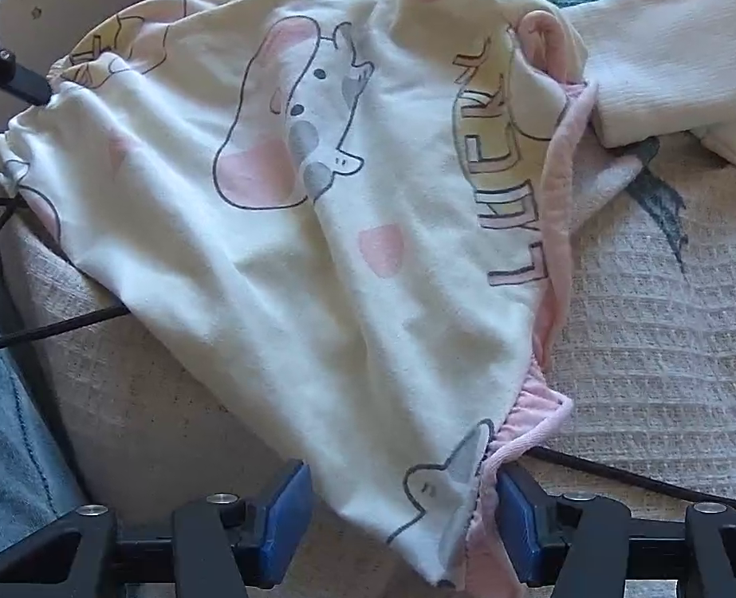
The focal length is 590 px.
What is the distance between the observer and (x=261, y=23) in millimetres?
275

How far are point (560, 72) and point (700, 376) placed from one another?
0.443ft

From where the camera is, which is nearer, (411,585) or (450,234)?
(411,585)

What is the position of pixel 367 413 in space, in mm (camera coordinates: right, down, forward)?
(0, 35, 181)

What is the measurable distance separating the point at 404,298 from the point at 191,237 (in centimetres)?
8.5

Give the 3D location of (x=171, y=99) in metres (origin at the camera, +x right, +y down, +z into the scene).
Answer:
(-0.097, -0.098, 0.270)

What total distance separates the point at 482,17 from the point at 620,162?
87 millimetres

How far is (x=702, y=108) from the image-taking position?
227 mm

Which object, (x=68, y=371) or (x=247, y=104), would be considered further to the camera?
(x=247, y=104)

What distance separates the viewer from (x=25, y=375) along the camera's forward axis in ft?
0.767

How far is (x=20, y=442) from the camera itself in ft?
0.672

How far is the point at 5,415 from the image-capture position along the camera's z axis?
8.13 inches

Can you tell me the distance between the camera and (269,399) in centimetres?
18.4

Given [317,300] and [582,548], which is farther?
[317,300]

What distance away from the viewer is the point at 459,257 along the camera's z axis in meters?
0.198

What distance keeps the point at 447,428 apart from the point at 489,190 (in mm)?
93

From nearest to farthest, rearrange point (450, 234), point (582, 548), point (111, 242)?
point (582, 548) → point (450, 234) → point (111, 242)

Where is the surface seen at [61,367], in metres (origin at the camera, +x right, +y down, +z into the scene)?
(-0.131, 0.027, 0.229)

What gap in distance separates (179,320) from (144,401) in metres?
0.044

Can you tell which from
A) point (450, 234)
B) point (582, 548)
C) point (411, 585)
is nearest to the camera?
point (582, 548)

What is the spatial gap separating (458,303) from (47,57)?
621 mm

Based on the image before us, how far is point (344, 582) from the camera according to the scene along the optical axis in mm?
181

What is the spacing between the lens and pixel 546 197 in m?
0.199
